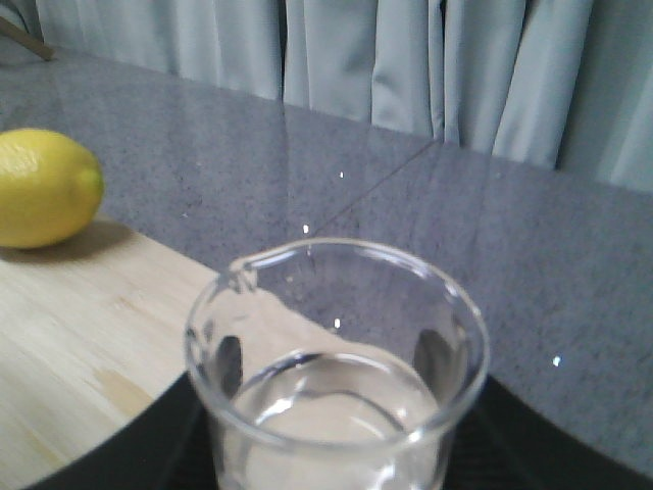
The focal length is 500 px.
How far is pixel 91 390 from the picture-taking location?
0.211 meters

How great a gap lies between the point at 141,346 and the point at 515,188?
34.8 cm

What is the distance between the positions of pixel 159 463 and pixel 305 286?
0.046m

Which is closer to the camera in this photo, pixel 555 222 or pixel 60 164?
pixel 60 164

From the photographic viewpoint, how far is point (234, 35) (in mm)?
637

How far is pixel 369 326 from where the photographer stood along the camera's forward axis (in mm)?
108

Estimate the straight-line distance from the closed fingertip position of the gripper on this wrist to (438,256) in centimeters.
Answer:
24.3

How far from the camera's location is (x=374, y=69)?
56.3 centimetres

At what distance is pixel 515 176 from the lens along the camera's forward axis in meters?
0.473

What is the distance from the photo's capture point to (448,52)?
490 mm

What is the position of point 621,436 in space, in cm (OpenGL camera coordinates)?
(13.2, -9.2, -22.9)

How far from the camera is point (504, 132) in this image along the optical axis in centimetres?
50.7

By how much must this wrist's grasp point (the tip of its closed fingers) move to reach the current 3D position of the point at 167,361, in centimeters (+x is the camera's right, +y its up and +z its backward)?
(-7.4, -2.6, -11.0)

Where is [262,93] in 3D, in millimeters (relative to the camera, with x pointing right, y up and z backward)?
(-89, 184, -656)

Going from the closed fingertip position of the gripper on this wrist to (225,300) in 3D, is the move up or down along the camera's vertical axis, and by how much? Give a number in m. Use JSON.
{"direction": "up", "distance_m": 0.019}

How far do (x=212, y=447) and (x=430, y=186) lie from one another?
1.252 ft

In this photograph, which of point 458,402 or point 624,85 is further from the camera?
point 624,85

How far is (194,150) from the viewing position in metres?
0.491

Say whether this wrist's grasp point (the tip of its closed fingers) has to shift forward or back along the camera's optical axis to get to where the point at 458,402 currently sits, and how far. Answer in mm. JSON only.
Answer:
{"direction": "back", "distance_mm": 31}

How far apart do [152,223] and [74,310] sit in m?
0.124

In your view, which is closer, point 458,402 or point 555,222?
point 458,402

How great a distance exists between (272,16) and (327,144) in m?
0.199

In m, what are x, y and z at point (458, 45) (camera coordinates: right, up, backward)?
(0.123, 0.181, -0.482)

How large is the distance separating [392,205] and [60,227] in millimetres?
242

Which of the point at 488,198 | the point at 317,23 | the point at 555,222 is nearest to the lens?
the point at 555,222

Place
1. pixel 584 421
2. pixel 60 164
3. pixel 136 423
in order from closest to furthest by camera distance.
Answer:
pixel 136 423, pixel 584 421, pixel 60 164

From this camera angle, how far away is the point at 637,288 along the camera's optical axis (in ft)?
1.077
